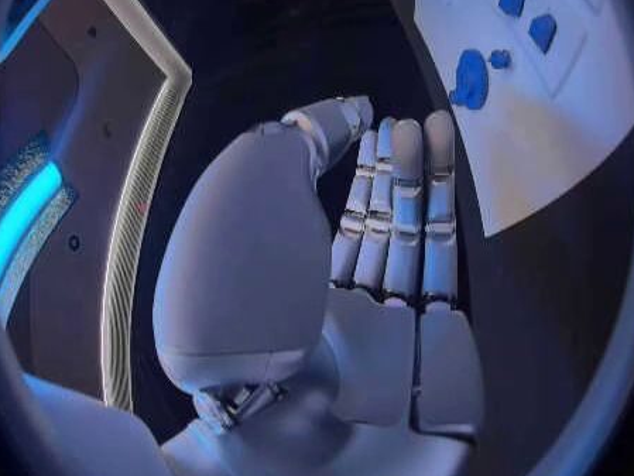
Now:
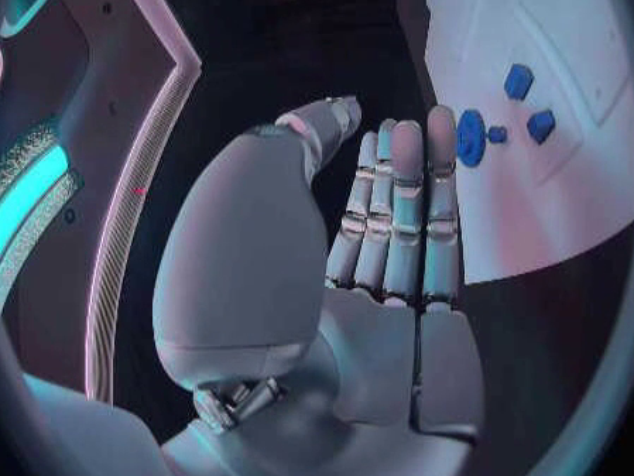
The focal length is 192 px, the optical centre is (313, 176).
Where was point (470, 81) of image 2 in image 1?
[463, 20]
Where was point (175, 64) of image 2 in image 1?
[166, 76]
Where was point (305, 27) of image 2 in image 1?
[292, 20]
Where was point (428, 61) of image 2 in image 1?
[418, 19]
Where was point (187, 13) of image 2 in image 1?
[173, 24]
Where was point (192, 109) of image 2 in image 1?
[187, 119]
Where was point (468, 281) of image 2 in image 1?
[488, 234]
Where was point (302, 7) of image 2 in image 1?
[288, 0]
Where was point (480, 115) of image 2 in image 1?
[479, 53]
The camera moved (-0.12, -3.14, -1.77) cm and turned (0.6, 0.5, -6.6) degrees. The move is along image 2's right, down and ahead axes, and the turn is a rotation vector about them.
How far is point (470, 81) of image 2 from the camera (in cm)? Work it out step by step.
Same point in image 1: (463, 20)
Lens distortion: too large to triangulate
Depth by eye ≈ 17.8 cm
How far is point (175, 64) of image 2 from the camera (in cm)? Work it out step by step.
Same point in image 1: (166, 76)
Lens distortion: too large to triangulate
Depth by eye ≈ 128.4 cm
